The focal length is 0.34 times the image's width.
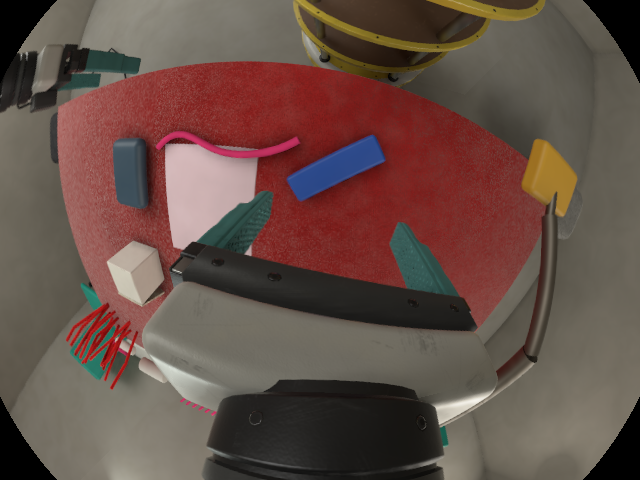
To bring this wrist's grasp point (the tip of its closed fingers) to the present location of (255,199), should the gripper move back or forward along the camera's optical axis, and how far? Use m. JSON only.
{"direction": "back", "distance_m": 0.031}

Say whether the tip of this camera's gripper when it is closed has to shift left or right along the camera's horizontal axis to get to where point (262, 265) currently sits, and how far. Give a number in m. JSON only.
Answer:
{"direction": "left", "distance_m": 0.032}

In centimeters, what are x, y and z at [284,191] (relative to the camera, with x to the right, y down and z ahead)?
(-7.6, -10.4, 44.7)

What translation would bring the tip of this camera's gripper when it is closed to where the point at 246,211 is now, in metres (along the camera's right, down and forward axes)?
(-0.059, 0.000, -0.053)

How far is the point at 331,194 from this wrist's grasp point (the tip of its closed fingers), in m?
0.272

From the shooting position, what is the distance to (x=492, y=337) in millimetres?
1754

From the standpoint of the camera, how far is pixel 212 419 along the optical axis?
48.40 inches

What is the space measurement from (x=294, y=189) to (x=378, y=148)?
0.614 feet

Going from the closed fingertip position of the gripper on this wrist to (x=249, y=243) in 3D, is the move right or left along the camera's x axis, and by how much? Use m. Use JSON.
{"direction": "left", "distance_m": 0.059}

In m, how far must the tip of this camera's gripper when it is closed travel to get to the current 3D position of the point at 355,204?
0.280

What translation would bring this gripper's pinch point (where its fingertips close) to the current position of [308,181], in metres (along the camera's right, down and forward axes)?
(-0.035, -0.099, 0.234)

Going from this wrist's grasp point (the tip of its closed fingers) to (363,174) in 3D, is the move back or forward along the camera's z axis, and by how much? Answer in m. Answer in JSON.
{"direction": "forward", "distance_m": 0.235}

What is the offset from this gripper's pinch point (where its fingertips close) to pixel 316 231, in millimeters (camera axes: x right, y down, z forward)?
(-20, -1, 303)

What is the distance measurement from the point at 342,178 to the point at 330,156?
5.0 centimetres

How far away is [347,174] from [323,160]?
5.4cm

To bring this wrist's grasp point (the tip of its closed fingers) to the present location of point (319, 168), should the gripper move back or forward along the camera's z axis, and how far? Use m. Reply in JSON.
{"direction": "forward", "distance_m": 0.220}

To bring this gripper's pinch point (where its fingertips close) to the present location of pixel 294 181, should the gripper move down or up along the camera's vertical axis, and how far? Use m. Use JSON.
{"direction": "up", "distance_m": 0.100}

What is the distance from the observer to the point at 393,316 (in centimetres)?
6.4

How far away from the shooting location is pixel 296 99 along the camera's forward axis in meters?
0.354

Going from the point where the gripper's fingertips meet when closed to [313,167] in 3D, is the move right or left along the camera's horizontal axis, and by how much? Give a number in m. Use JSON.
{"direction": "left", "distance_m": 0.025}
